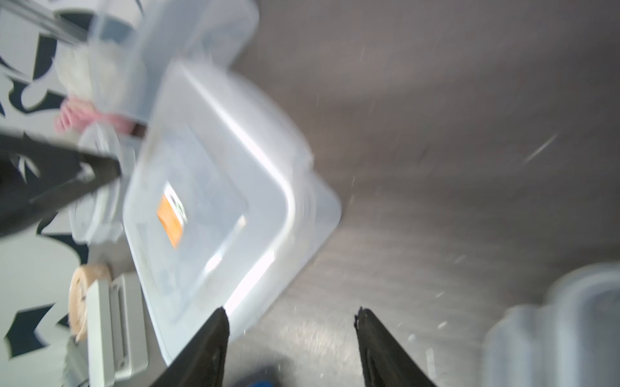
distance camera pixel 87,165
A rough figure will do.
0.14 m
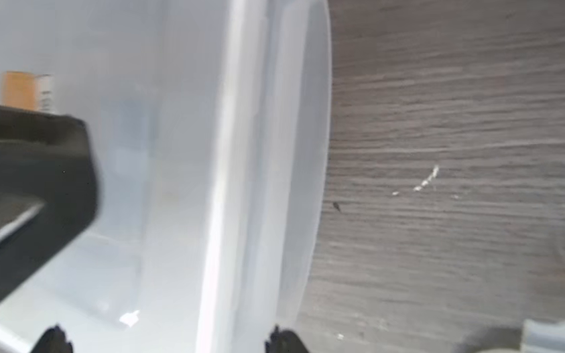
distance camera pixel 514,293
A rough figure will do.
0.19 m
